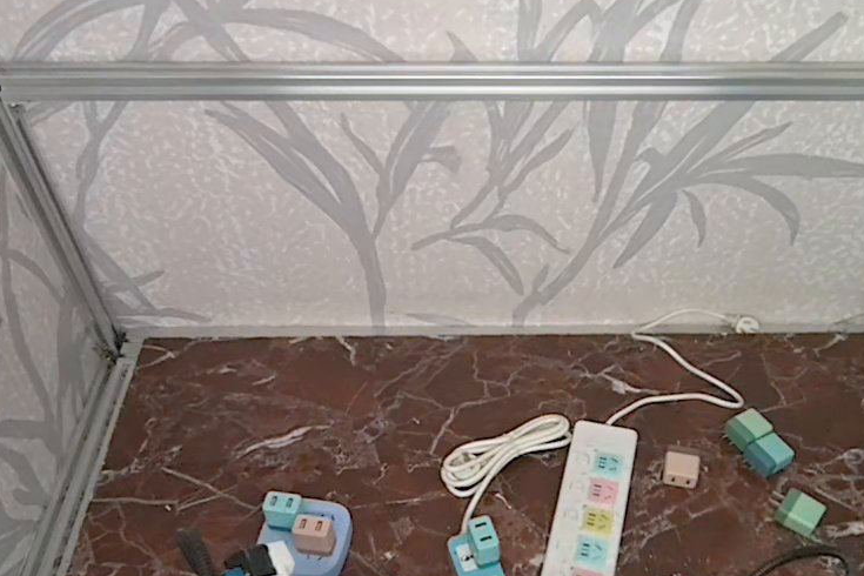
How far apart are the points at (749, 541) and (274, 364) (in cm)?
67.8
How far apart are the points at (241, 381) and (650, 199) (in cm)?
60.6
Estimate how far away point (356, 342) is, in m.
1.26
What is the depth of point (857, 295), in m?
1.26
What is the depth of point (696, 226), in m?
1.17
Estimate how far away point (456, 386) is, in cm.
119.2
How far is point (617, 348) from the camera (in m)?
1.24
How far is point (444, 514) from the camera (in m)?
1.05
